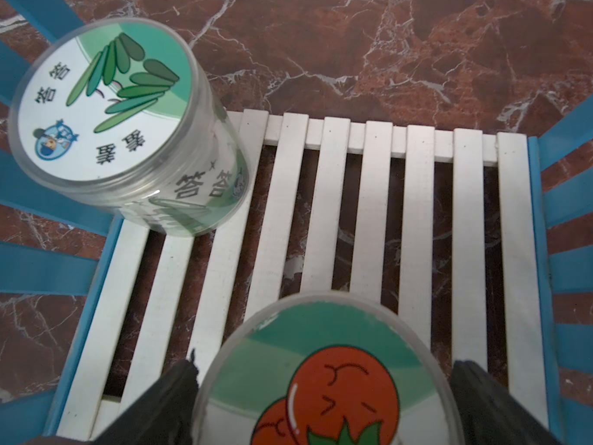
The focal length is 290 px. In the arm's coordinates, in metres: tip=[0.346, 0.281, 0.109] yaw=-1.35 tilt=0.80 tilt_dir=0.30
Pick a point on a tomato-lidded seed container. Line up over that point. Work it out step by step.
Tomato-lidded seed container: at (336, 393)
Going straight down, the gripper lands at: (325, 372)
Error right in the image ~ 0.004 m
Error up in the image ~ -0.004 m
Image right, in the arm's axes = (cos(yaw), sin(yaw)) = (cos(-1.35), sin(-1.35)) = (0.219, -0.976)
Image up, in the arm's axes = (-sin(yaw), cos(yaw)) = (0.976, 0.219)
Move = error right * image right + error up * image up = 0.004 * (0.219, -0.976) + (-0.004) * (0.976, 0.219) = (-0.003, -0.005) m
Goal = tip + move = (0.346, 0.281) + (-0.003, -0.005) = (0.343, 0.276) m
Length of the move = sqrt((-0.003)**2 + (-0.005)**2) = 0.006 m
Lined up before the move (within 0.02 m)? 0.006 < 0.02, so yes
